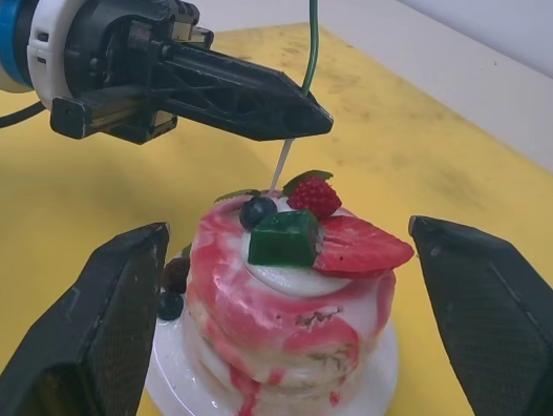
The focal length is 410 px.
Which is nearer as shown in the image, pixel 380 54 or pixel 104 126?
pixel 104 126

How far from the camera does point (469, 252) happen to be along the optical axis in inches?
3.18

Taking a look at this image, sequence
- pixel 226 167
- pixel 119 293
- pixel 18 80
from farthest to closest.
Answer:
1. pixel 226 167
2. pixel 18 80
3. pixel 119 293

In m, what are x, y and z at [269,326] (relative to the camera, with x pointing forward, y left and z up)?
(0.138, 0.003, -0.039)

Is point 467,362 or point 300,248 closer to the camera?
point 467,362

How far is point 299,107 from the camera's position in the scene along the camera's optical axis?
0.519 feet

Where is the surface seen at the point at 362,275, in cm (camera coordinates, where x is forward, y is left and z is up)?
(13.7, -2.8, -2.2)

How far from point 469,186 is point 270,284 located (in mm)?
240

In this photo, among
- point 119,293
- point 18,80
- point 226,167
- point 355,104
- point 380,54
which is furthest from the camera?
point 380,54

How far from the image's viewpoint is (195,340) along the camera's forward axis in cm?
16.9

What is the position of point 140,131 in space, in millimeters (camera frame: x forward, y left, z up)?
(169, 57, 32)

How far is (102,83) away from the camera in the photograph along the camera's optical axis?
0.520 feet

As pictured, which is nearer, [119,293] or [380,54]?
[119,293]

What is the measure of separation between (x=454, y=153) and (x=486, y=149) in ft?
0.120

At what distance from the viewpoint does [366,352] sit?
0.156 meters

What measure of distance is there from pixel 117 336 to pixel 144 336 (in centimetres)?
1.6

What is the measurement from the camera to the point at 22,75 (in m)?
0.172

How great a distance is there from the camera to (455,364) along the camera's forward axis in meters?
0.085

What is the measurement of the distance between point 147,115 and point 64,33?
1.71 inches

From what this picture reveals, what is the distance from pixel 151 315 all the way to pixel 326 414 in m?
0.114

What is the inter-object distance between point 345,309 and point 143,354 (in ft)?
0.261

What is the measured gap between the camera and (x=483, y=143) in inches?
14.82

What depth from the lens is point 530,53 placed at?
1.917ft
